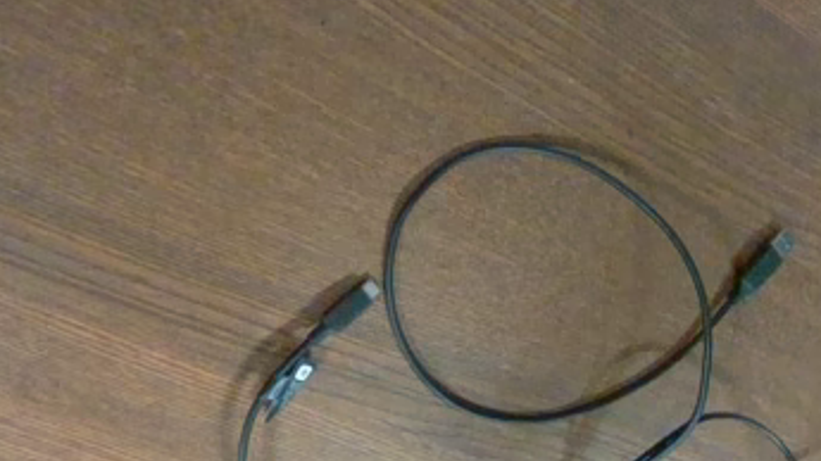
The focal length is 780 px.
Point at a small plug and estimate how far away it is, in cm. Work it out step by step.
Position in the image: (765, 264)
Endpoints: (736, 296), (789, 235)
Apparent size = √((789 - 736)² + (296 - 235)²) = 81 px
True size ≈ 4.5 cm
Depth = focal length · true size / apparent size = 780 · 4.5 / 81 = 43.3 cm
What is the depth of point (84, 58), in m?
0.318
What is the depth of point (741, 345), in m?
0.431
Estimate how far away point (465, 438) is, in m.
0.395
